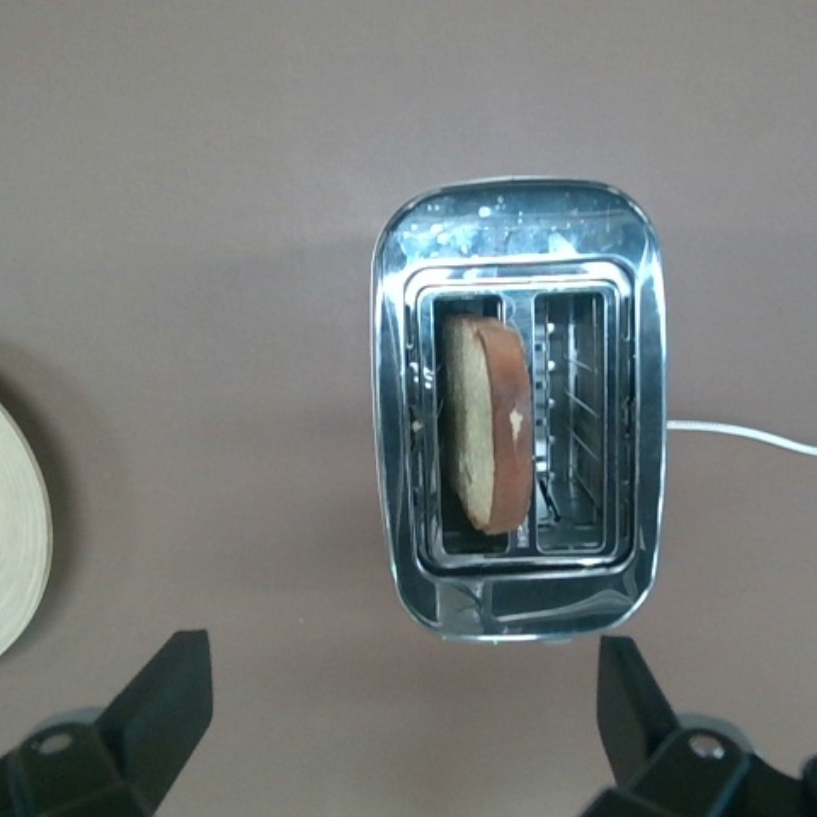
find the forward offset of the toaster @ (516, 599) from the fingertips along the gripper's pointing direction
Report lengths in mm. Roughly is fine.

190

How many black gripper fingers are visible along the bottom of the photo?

Two black gripper fingers are visible.

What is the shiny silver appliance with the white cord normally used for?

It is normally used for toasting bread.

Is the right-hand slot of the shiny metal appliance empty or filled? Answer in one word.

Empty

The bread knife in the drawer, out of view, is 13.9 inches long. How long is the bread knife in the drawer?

The bread knife is 13.9 inches long.

